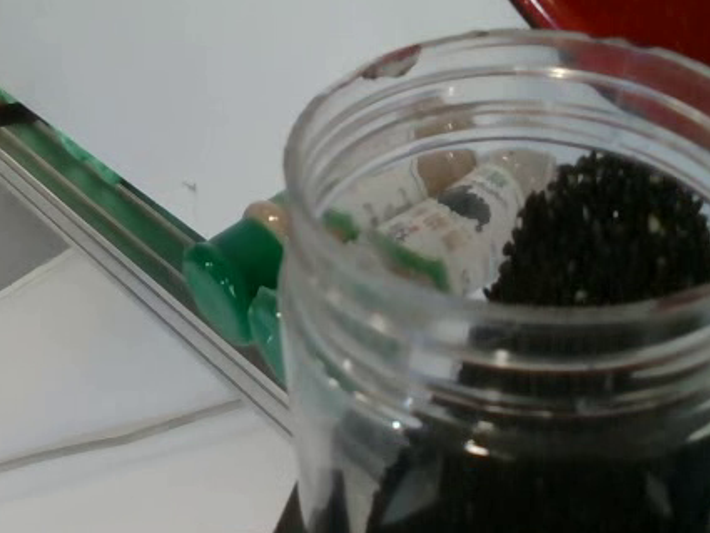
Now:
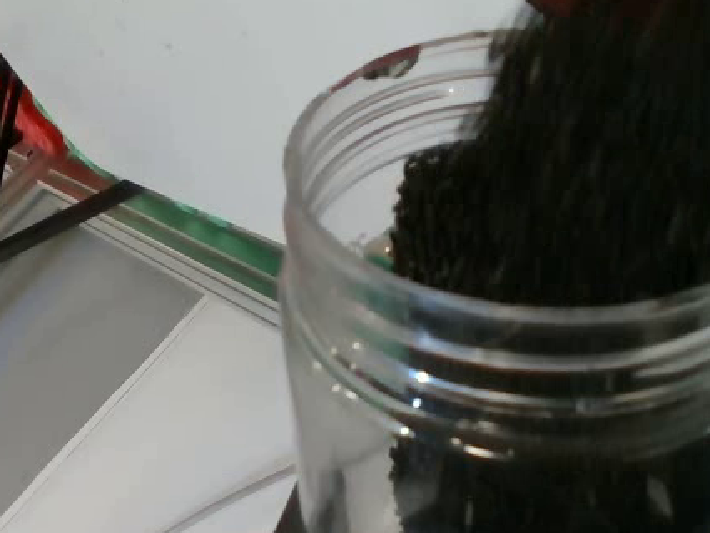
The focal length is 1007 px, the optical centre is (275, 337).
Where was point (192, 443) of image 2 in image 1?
[20, 394]
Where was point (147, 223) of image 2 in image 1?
[29, 157]
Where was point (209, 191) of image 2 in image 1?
[106, 138]
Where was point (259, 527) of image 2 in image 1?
[68, 495]
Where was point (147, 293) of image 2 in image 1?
[11, 230]
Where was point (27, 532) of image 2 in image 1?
out of view
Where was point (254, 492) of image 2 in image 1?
[72, 458]
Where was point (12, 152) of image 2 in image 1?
out of view
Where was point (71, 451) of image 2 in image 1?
out of view
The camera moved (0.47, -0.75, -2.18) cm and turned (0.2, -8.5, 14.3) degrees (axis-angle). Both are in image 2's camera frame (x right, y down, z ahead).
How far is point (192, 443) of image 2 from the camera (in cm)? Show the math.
In image 1: (20, 394)
Lens distortion: small
Without the rotation = (20, 394) rotated by (-0.2, 8.5, -14.3) degrees = (194, 438)
Disparity in y = 438 - 443 = -5 px, too small to triangulate
Depth by eye ≈ 87.2 cm
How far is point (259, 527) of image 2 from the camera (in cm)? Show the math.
In image 1: (68, 495)
Lens distortion: small
Without the rotation = (68, 495) rotated by (-0.2, 8.5, -14.3) degrees = (263, 523)
Disparity in x = 263 - 259 = 4 px, too small to triangulate
Depth by eye ≈ 78.4 cm
